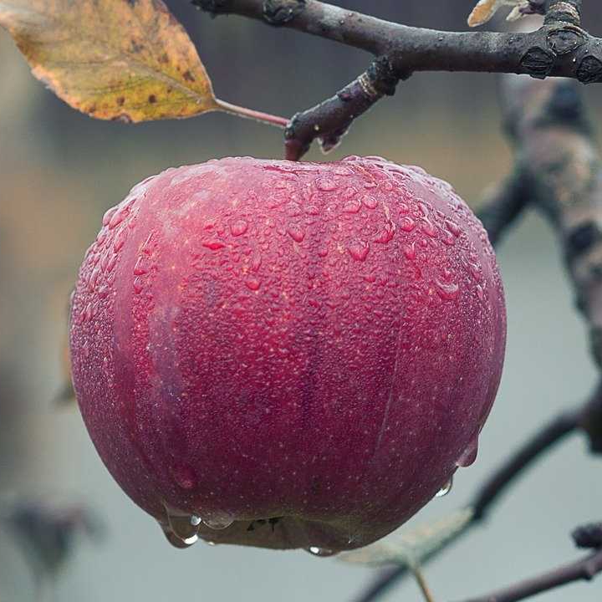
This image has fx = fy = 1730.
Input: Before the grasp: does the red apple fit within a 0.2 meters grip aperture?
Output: Yes
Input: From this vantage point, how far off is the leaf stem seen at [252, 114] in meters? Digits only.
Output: 0.286
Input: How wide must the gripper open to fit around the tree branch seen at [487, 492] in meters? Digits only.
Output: 0.005
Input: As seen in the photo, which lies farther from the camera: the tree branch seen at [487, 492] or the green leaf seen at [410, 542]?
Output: tree branch
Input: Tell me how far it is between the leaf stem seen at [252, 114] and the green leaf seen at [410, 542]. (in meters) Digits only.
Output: 0.115
